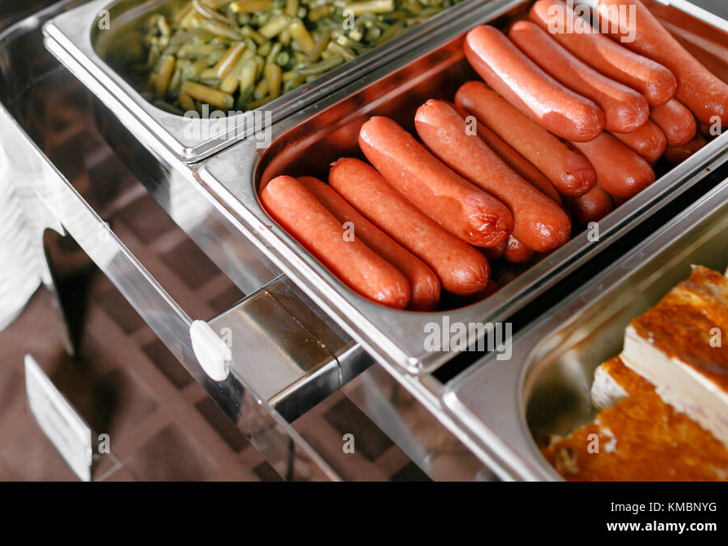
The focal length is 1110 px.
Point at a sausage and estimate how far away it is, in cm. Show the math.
Position in the image: (410, 228)
Edges: (333, 165), (484, 287)
Span in pixels = √((484 - 333)² + (287 - 165)²) = 194 px
Actual span ≈ 10.0 cm
Distance = focal length · actual span / span in pixels = 1110 · 10.0 / 194 = 57.2 cm
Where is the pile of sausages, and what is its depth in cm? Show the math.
Position in the image: (506, 153)
Edges: (315, 255), (693, 56)
Span in pixels = √((693 - 315)² + (255 - 56)²) = 427 px
Actual span ≈ 22.9 cm
Distance = focal length · actual span / span in pixels = 1110 · 22.9 / 427 = 59.5 cm
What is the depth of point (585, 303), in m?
0.527
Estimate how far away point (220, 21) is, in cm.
72.3
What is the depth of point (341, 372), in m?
0.538
